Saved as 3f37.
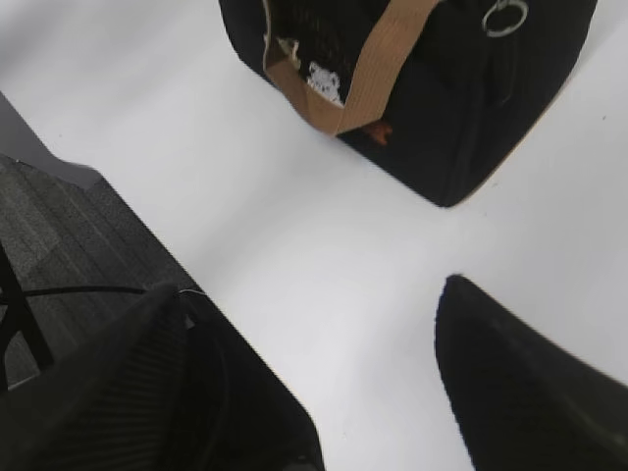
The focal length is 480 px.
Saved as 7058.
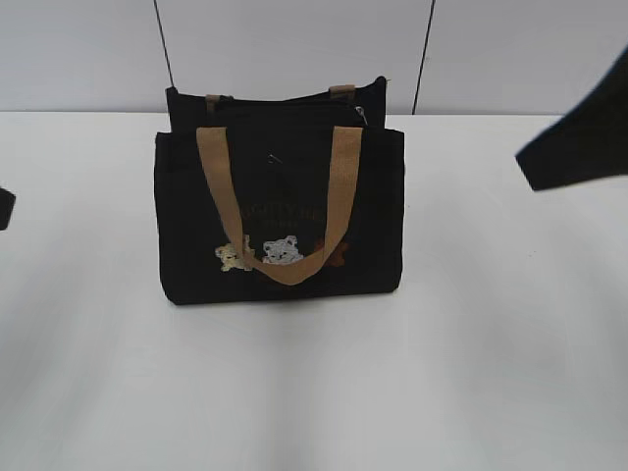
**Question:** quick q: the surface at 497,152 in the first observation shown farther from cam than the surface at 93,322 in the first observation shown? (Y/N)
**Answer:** N.

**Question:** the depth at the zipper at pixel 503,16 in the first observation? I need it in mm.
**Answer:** 263mm.

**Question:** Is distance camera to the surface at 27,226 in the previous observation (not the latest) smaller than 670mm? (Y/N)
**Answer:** N.

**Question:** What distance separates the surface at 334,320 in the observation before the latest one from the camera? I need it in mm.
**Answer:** 394mm from the camera.

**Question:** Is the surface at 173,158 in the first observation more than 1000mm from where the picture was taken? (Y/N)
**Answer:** N.

